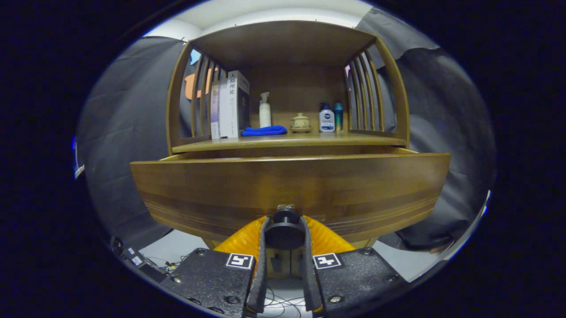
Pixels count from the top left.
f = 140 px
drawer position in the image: [287, 185]
